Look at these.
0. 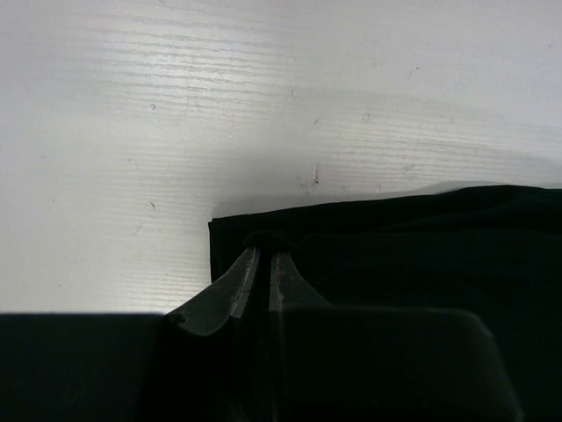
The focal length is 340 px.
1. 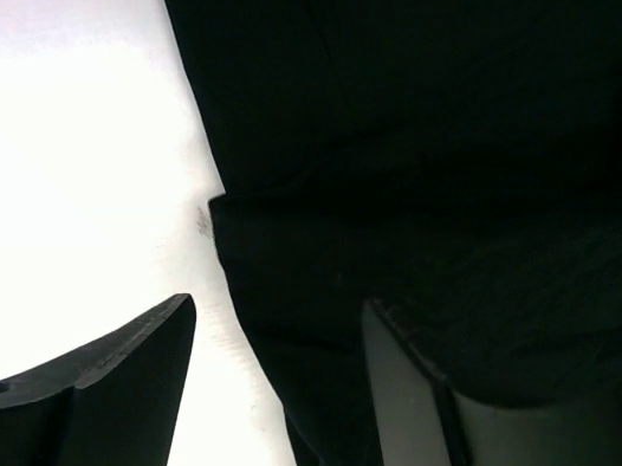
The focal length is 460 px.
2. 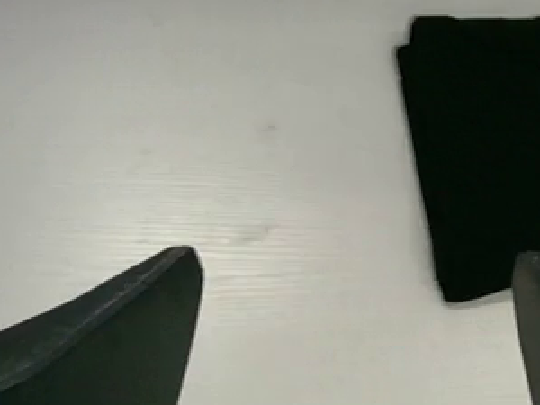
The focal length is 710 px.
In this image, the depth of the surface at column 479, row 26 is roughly 59.4 cm.
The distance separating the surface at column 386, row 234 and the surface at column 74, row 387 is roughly 45.7 cm.
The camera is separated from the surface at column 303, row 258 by 53.6 cm.
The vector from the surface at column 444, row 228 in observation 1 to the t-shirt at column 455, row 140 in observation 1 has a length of 4.4 cm.
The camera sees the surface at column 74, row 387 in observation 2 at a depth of 9.8 cm.
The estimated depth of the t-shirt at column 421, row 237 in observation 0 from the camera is 22.6 cm.
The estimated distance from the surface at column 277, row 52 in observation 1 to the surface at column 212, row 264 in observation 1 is 10.0 cm.
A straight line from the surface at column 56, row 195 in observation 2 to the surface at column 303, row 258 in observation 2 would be 19.0 cm long.
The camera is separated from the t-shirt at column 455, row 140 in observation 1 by 23.0 cm.
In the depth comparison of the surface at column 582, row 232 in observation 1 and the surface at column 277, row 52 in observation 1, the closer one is the surface at column 277, row 52 in observation 1.
